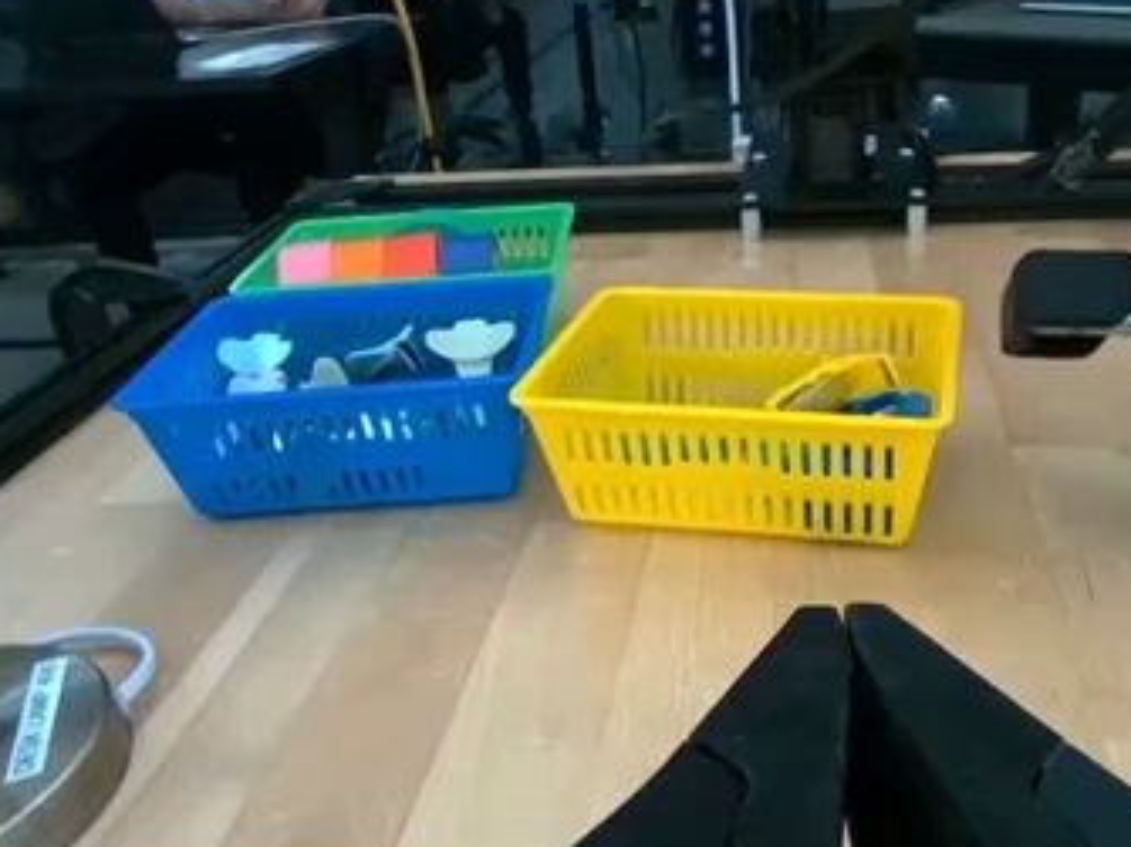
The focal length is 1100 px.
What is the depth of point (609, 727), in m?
0.31
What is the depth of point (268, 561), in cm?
39.7
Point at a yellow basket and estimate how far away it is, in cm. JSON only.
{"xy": [660, 372], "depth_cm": 48.3}
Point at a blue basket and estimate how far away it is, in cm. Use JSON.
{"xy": [420, 440], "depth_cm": 40.8}
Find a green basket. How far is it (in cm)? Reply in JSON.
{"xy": [531, 227], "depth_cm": 58.6}
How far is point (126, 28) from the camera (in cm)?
208.6
